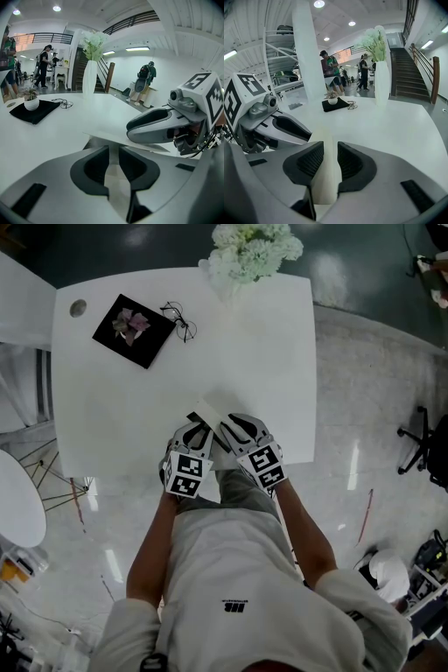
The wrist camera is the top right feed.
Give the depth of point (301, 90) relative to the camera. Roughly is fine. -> Point (301, 90) sits about 46 in away.
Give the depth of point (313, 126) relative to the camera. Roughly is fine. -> Point (313, 126) sits about 10 in away.
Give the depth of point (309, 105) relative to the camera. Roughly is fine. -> Point (309, 105) sits about 20 in away.
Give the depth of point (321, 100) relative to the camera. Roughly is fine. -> Point (321, 100) sits about 24 in away.
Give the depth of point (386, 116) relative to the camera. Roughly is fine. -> Point (386, 116) sits about 9 in away.
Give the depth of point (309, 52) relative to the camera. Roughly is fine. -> Point (309, 52) sits about 26 in away.
